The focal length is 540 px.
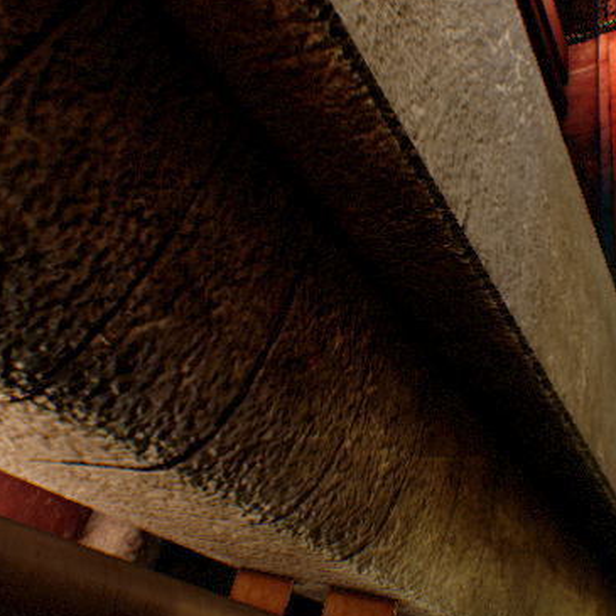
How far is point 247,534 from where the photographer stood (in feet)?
6.15

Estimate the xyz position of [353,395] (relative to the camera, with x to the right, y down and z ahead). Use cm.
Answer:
(15, 26, 167)

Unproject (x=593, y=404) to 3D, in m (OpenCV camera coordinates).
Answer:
(1.46, 0.48, 2.63)

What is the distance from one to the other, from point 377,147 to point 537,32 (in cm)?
1239

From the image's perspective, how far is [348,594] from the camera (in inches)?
93.5

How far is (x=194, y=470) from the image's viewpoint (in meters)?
1.40

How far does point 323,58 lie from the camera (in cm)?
117

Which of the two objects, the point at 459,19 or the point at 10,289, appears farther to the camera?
the point at 459,19

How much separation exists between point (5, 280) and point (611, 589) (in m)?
4.83

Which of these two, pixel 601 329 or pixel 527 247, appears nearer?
pixel 527 247

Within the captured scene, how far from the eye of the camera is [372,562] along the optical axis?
6.30ft

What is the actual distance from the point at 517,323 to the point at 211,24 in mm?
1311

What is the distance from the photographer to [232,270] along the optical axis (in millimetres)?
1325

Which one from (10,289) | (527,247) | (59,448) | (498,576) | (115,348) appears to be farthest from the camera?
(498,576)

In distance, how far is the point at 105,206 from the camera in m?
1.09

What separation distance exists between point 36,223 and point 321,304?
781mm

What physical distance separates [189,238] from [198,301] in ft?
0.46

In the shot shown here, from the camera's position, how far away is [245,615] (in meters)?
1.75

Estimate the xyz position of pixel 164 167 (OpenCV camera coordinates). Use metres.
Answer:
(-0.30, -0.31, 1.19)

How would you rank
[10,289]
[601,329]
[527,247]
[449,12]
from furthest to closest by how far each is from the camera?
[601,329], [527,247], [449,12], [10,289]

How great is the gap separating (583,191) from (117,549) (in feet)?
35.8

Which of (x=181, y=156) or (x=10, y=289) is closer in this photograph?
(x=10, y=289)

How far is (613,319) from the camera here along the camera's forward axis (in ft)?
11.4
